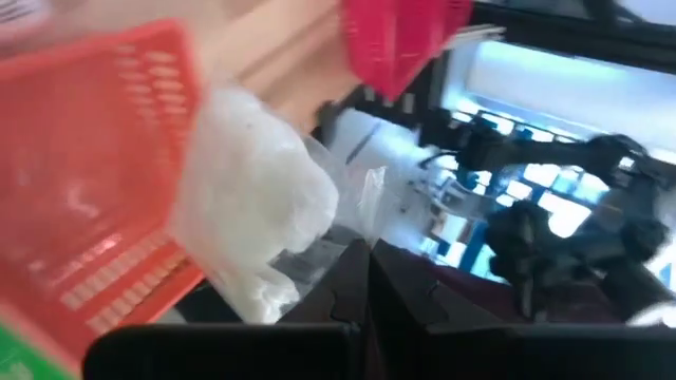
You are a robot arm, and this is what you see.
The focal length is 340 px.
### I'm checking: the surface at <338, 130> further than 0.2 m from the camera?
yes

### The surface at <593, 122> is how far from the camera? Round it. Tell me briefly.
Roughly 3.58 m.

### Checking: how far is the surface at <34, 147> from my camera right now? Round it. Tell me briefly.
Depth: 0.17 m.

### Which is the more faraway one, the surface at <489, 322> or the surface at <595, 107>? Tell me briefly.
It would be the surface at <595, 107>.

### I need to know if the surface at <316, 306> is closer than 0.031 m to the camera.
no

